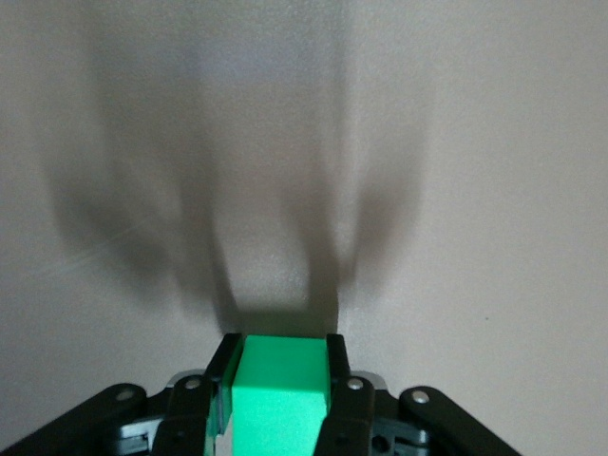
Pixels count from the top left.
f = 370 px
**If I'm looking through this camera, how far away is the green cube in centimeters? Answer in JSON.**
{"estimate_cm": 12.7}

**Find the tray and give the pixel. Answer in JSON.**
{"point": null}

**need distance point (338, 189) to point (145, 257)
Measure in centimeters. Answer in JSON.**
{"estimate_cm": 8.1}

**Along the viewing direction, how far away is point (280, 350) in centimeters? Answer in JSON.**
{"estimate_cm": 14.9}

